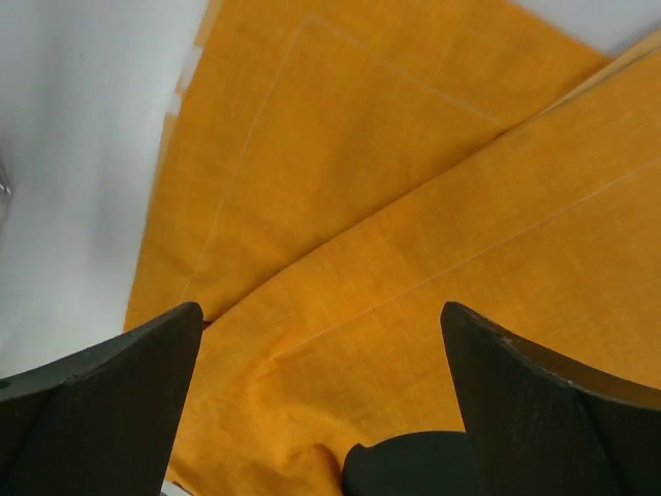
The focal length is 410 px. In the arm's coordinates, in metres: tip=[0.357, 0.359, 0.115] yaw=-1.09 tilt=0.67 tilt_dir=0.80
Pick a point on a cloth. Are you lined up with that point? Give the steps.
Cloth: pixel (362, 227)
Where the gripper would land, going straight down: (359, 251)
Gap right in the image ≈ 0.002 m
Gap up in the image ≈ 0.014 m
Image right, in the arm's axes = (cos(yaw), sin(yaw)) = (cos(-1.09), sin(-1.09)) = (0.462, -0.887)
Image up, in the arm's axes = (-sin(yaw), cos(yaw)) = (0.887, 0.462)
Move = gap right × image right + gap up × image up = 0.002 × (0.462, -0.887) + 0.014 × (0.887, 0.462) = (0.013, 0.005) m
Goal = tip + move = (0.357, 0.359) + (0.013, 0.005) = (0.370, 0.364) m
Distance to move = √(0.013² + 0.005²) = 0.014 m
Lined up (within 0.02 m)? 0.014 < 0.02, so yes
